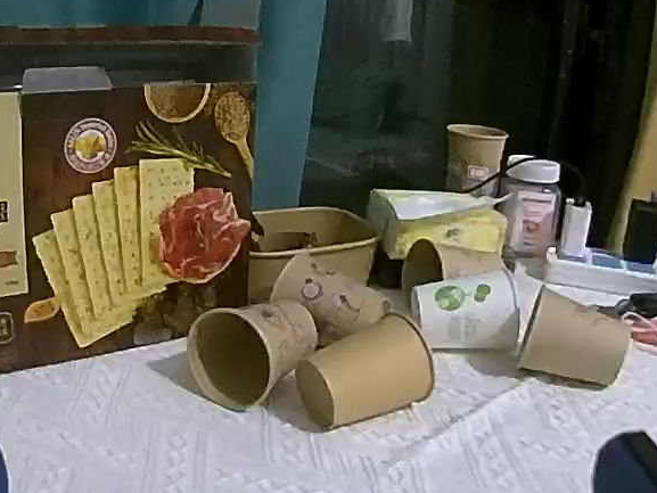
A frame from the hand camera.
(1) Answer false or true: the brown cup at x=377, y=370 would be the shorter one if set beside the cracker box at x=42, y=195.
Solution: true
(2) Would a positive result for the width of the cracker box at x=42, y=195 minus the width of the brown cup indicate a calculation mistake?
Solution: no
